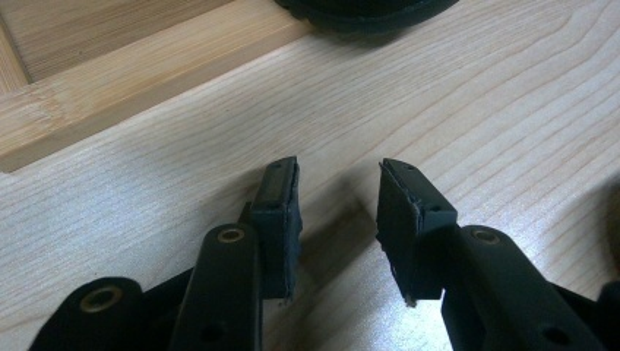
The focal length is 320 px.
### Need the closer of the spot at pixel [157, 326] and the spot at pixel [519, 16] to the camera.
The spot at pixel [157, 326].

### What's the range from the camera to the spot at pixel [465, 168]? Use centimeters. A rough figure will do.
12 cm.

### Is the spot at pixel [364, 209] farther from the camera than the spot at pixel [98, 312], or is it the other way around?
The spot at pixel [364, 209].

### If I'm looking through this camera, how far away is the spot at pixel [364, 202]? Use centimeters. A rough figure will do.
11 cm.

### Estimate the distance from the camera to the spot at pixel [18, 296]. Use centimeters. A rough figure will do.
9 cm.

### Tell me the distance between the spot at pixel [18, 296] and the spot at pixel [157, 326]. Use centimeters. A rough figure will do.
7 cm.

